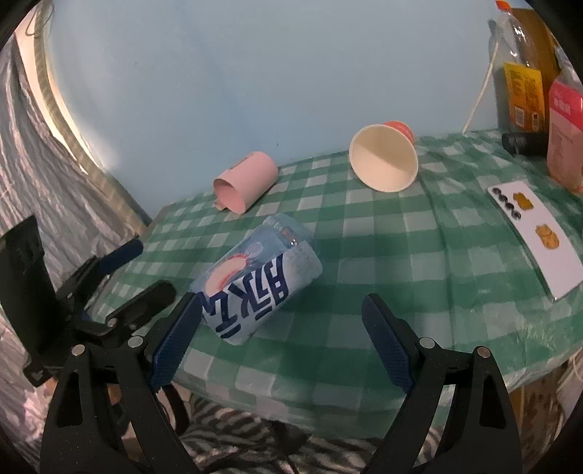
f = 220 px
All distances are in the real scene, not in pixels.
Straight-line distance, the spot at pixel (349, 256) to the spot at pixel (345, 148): 271 millimetres.
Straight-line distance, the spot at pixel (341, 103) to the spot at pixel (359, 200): 201 millimetres.
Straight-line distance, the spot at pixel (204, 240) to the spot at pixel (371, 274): 271 millimetres.
